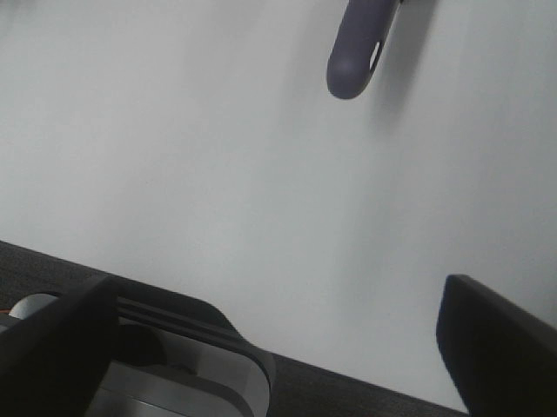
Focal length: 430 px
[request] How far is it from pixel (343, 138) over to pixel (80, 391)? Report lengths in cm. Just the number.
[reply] 32.1
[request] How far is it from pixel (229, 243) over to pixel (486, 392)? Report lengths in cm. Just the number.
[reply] 30.8
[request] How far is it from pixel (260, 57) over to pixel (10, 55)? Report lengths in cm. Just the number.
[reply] 24.8
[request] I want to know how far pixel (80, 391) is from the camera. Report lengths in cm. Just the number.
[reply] 9.9
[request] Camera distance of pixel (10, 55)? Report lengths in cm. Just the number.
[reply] 43.1
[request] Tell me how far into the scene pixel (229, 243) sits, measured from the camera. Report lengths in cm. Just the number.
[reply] 39.3
